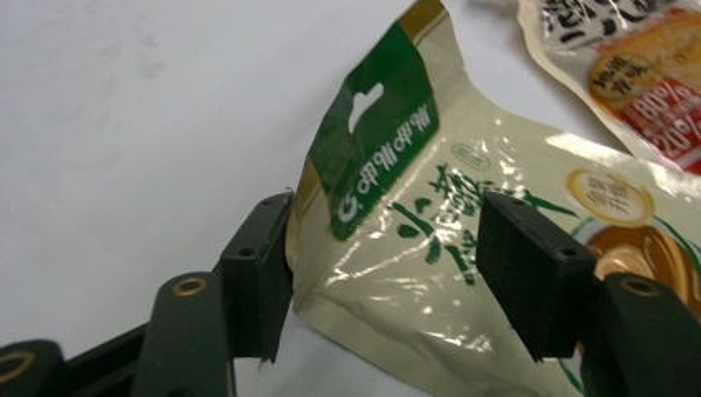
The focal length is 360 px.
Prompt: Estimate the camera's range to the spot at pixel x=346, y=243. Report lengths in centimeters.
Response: 13.8 centimeters

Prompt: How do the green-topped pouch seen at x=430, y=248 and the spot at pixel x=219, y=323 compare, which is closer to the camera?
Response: the spot at pixel x=219, y=323

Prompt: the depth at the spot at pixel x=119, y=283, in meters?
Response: 0.132 meters

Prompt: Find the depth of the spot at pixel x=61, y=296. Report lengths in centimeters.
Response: 13.0 centimeters

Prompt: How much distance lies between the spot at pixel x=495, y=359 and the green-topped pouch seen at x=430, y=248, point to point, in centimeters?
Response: 4.3 centimeters

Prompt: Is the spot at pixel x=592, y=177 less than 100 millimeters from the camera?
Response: nope

